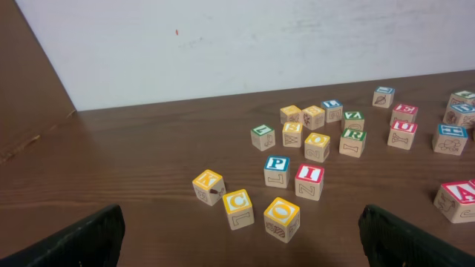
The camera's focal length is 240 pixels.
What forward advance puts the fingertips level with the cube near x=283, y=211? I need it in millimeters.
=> 124
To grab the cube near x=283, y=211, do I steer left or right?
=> right
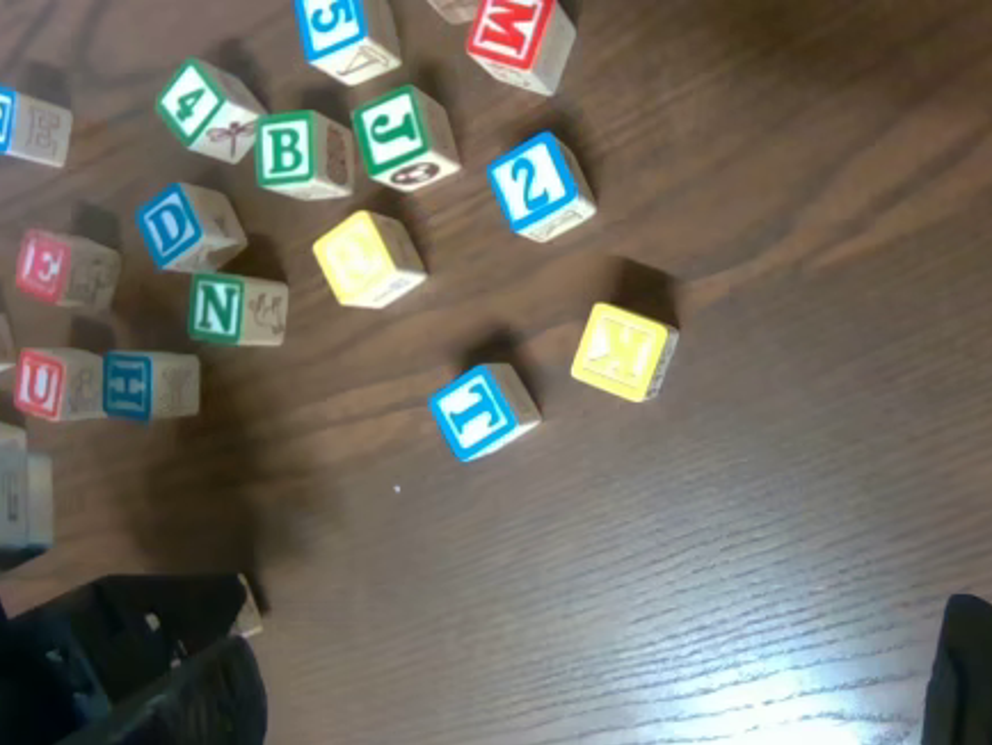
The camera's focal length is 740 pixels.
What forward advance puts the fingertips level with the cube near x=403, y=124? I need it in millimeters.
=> 248
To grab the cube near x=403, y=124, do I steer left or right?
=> left
